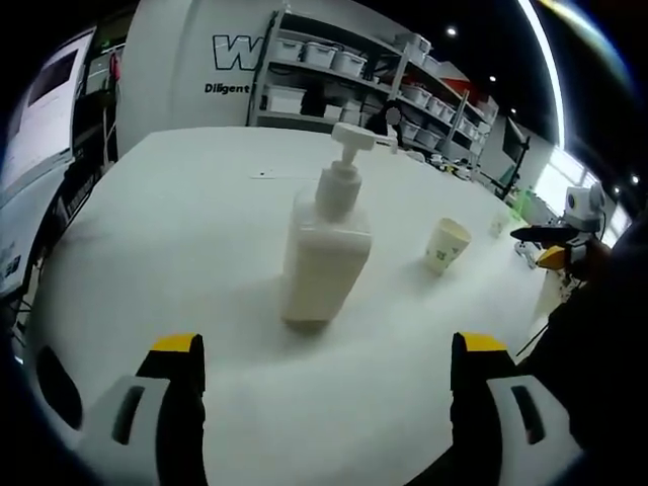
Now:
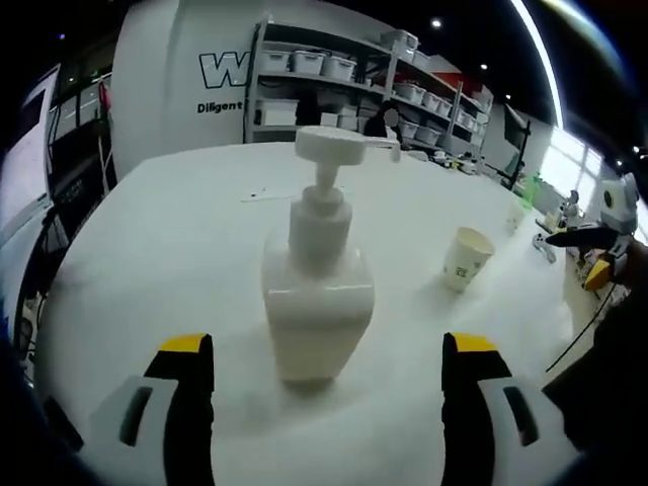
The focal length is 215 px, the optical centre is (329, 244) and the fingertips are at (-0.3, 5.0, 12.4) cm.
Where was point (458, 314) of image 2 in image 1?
[437, 292]
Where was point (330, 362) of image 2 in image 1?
[330, 300]
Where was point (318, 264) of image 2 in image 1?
[336, 213]
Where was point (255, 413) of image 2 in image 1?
[258, 349]
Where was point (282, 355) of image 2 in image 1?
[295, 287]
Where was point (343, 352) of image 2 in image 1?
[343, 289]
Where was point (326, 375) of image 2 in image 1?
[324, 316]
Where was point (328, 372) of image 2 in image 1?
[326, 313]
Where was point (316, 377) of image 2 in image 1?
[315, 318]
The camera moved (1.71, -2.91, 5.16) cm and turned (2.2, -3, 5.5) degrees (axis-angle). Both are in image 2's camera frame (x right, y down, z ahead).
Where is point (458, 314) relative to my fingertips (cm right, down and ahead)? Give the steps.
Match in image 1: (437, 292)
Lens distortion: too large to triangulate
Depth by eye ~ 26.6 cm
Right of the camera ~ 19.2 cm
Down from the camera ~ 10.4 cm
Offset = (right, down, depth) - fingertips = (19.2, 10.4, 26.6) - (-0.3, 5.0, 12.4) = (19.5, 5.4, 14.2) cm
Between the fingers? no
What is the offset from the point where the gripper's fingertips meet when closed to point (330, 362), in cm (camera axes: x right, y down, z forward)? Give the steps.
Match in image 1: (330, 300)
Lens distortion: too large to triangulate
Depth by eye ~ 14.7 cm
Right of the camera ~ 0.1 cm
Down from the camera ~ 9.1 cm
Offset = (right, down, depth) - fingertips = (0.1, 9.1, 14.7) - (-0.3, 5.0, 12.4) = (0.4, 4.1, 2.3) cm
Between the fingers? no
